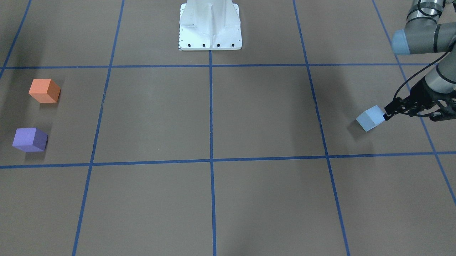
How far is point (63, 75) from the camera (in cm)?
94.4
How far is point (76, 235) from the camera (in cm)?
72.4
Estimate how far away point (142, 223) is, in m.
0.747
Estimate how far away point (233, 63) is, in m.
1.008
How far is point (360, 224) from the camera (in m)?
0.769
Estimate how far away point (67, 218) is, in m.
0.738
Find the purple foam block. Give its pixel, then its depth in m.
(29, 140), 0.772 m
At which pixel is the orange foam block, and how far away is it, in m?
(44, 90), 0.844 m
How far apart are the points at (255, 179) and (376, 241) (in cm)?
41.0
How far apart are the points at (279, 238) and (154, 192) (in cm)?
41.4
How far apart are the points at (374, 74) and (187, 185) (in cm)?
87.3
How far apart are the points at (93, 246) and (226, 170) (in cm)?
44.8
